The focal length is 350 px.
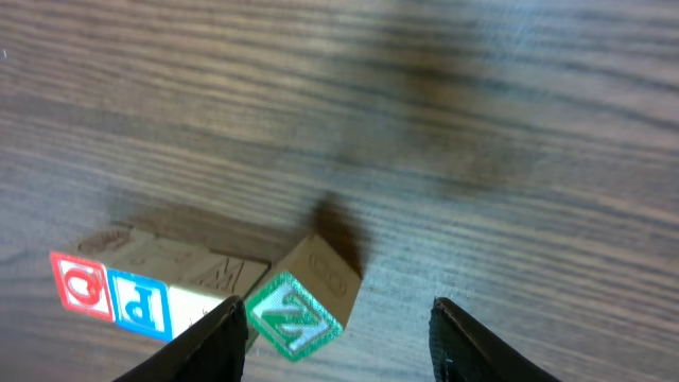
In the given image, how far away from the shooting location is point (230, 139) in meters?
0.140

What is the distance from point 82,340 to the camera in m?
0.214

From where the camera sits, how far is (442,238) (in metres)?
0.129

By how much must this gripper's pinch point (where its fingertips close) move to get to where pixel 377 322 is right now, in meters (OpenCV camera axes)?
(0.018, 0.023, 0.055)

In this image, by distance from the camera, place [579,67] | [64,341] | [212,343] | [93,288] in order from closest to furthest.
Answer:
[212,343]
[579,67]
[93,288]
[64,341]

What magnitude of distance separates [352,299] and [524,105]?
90 mm

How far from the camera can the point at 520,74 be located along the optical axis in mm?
106

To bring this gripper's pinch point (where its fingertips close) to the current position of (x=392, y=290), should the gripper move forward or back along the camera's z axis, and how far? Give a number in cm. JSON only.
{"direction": "forward", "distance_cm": 4.8}

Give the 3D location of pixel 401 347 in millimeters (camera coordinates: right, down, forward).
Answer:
(29, 70, 151)

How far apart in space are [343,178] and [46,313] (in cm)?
21.9

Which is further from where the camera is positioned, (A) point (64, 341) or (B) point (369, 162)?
(A) point (64, 341)

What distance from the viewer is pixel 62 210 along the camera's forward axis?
0.591 feet

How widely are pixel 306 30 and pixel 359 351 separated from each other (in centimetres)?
13.7

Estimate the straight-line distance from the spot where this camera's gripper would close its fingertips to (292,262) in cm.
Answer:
3.2

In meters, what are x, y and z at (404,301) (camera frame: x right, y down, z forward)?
(0.028, 0.047, 0.143)

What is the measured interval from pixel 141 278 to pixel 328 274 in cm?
7.5

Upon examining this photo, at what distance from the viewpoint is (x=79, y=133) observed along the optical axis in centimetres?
16.0

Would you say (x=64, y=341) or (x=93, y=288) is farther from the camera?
(x=64, y=341)

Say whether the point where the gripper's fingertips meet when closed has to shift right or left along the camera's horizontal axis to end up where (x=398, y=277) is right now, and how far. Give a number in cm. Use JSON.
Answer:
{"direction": "right", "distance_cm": 2.5}

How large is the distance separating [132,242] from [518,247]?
164 millimetres

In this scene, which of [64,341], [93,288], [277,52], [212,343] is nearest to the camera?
[212,343]

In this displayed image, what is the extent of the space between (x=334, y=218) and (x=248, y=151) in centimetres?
4.4

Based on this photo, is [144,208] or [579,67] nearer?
[579,67]

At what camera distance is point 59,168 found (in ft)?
0.559

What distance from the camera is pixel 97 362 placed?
8.59 inches

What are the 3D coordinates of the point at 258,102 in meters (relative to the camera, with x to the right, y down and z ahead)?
(-0.030, -0.033, 0.131)

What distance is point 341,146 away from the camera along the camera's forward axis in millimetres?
128
